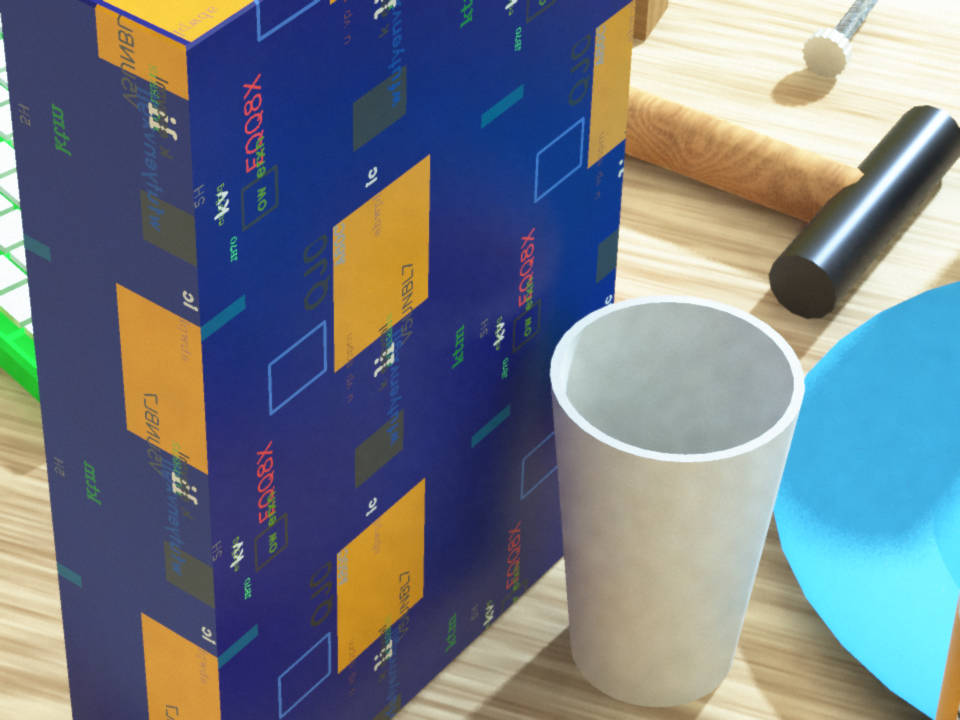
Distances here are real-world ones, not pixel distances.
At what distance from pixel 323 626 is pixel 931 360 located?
0.280 m

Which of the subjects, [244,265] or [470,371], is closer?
[244,265]

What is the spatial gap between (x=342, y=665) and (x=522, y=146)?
162 millimetres

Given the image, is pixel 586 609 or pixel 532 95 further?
pixel 586 609

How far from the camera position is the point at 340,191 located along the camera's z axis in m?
0.711

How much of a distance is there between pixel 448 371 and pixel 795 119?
0.351m

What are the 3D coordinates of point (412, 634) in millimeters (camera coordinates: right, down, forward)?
(-20, 83, 851)

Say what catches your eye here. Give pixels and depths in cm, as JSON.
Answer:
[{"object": "cup", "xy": [663, 512], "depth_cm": 80.5}]

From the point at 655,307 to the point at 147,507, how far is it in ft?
0.595

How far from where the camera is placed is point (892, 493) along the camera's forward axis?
0.935m

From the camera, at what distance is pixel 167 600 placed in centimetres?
76.0

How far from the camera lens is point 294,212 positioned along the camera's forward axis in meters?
0.697

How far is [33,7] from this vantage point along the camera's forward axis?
0.658 m

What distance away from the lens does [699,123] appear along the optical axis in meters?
1.062

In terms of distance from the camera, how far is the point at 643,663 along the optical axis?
2.809 ft

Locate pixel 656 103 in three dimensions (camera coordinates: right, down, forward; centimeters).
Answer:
(6.7, -9.7, 107.1)

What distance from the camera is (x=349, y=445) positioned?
770 mm

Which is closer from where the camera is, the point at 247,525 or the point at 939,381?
the point at 247,525
